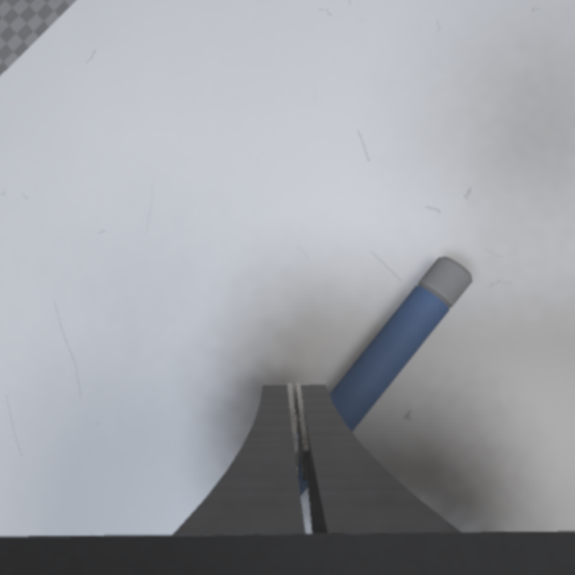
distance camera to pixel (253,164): 16 cm
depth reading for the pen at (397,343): 13 cm
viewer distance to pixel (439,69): 16 cm
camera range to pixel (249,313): 15 cm
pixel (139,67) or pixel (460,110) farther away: pixel (139,67)
